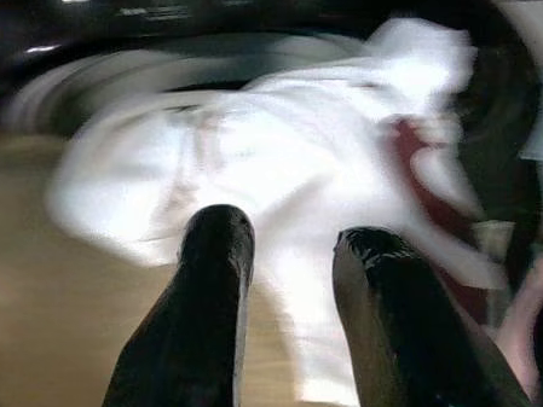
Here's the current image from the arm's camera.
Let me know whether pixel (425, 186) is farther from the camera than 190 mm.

yep

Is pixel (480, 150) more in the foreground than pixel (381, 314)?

nope

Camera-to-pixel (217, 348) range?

61 mm

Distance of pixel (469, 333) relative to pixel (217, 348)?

33 mm

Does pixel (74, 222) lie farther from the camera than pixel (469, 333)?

yep

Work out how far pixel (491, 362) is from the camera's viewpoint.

62 mm

